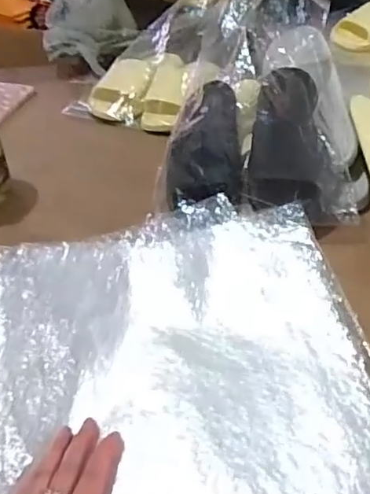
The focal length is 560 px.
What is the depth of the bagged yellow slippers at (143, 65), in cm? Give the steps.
Edges: (98, 120), (212, 5)
True size ≈ 30.9 cm
Size in the image = √((212 − 98)² + (120 − 5)²) = 162 px
Depth = focal length × true size ÷ size in the image = 560 × 30.9 ÷ 162 = 106.8 cm
